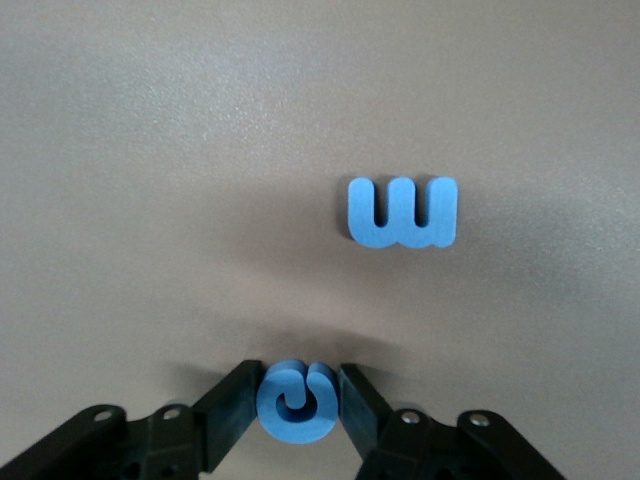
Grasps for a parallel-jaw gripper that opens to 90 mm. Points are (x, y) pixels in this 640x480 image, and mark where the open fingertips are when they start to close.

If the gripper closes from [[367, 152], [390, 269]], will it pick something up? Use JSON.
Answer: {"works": true}

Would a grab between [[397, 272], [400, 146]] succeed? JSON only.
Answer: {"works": true}

